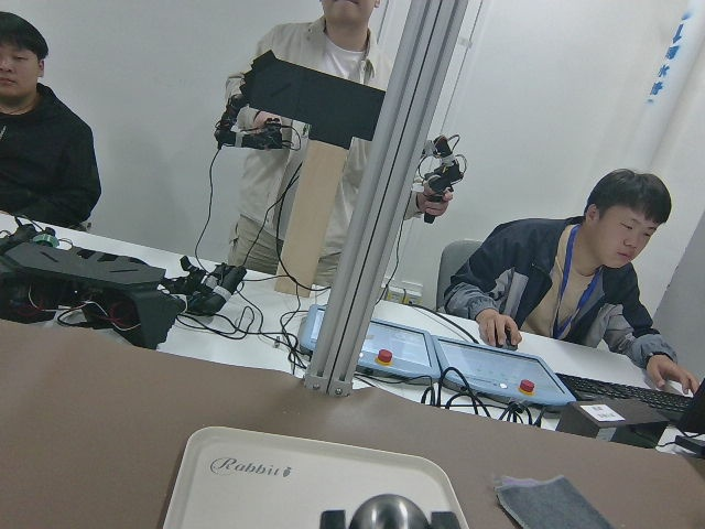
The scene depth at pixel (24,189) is 168 cm.
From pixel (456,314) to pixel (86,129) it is 139 cm.
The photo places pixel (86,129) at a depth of 176 cm.
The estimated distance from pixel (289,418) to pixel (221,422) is 9 cm.
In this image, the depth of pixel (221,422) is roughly 62 cm.
